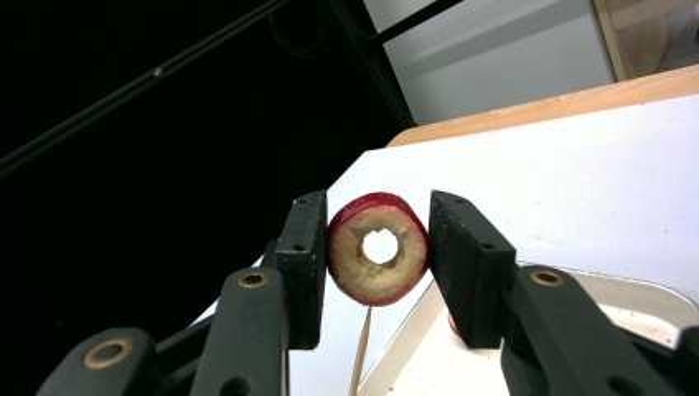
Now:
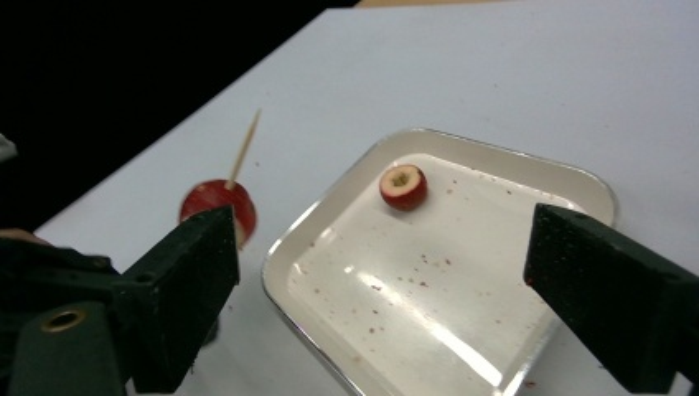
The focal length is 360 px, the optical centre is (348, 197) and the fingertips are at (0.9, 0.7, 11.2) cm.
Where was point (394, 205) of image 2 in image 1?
[465, 339]
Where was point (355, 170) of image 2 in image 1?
[422, 304]
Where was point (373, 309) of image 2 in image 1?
out of view
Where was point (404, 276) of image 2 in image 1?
out of view
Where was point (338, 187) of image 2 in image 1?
[409, 322]
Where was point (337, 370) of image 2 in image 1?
out of view
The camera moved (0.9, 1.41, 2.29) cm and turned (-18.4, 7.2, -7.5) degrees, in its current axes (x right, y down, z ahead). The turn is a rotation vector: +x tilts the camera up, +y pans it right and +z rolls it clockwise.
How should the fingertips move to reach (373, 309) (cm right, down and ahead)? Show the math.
Match in image 1: out of view, so can't triangulate
Depth by eye ≈ 18.9 cm
Right of the camera = (x - centre x) · depth / focal length = (373 - 348) · 18.9 / 360 = 1.3 cm
Down from the camera = (y - centre y) · depth / focal length = (309 - 197) · 18.9 / 360 = 5.9 cm
Offset = (right, down, depth) - fingertips = (1.3, 5.9, 18.9) - (0.9, 0.7, 11.2) = (0.4, 5.2, 7.7) cm
Between the fingers? no
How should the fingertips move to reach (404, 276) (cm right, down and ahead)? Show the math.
Match in image 1: out of view, so can't triangulate
Depth by eye ≈ 19.5 cm
Right of the camera = (x - centre x) · depth / focal length = (404 - 348) · 19.5 / 360 = 3.0 cm
Down from the camera = (y - centre y) · depth / focal length = (276 - 197) · 19.5 / 360 = 4.3 cm
Offset = (right, down, depth) - fingertips = (3.0, 4.3, 19.5) - (0.9, 0.7, 11.2) = (2.1, 3.6, 8.3) cm
Between the fingers? no
